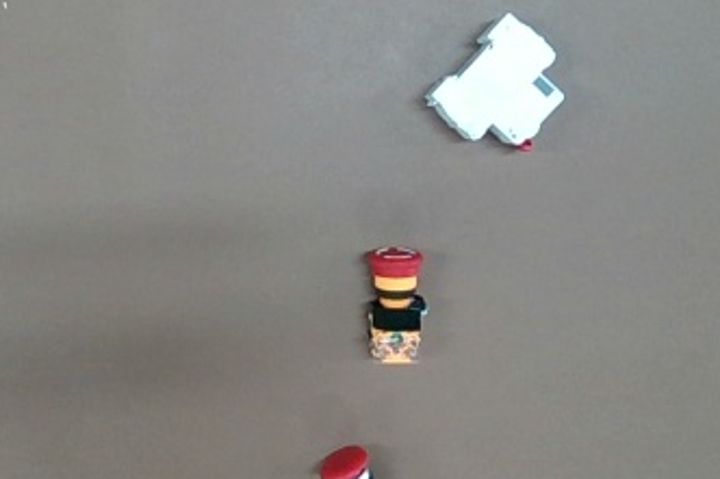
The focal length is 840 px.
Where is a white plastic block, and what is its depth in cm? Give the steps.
Position in the image: (502, 96)
Endpoints: (461, 136), (547, 43)
Apparent span = √((547 - 461)² + (136 - 43)²) = 127 px
Physical span ≈ 8.1 cm
Distance from the camera = focal length × physical span / apparent span = 840 × 8.1 / 127 = 53.6 cm
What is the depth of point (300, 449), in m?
0.63
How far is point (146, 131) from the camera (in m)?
0.60
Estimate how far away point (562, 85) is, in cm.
58.4
